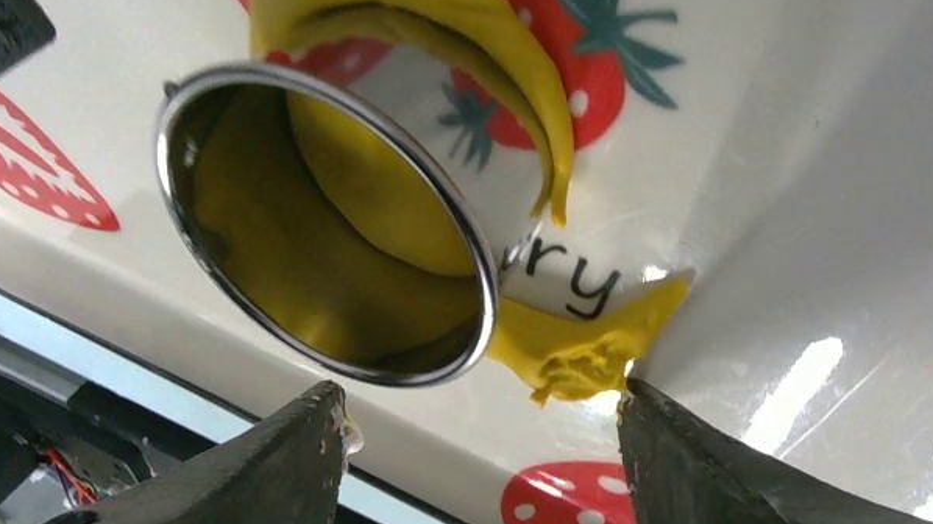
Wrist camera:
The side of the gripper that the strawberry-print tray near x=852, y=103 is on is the right.
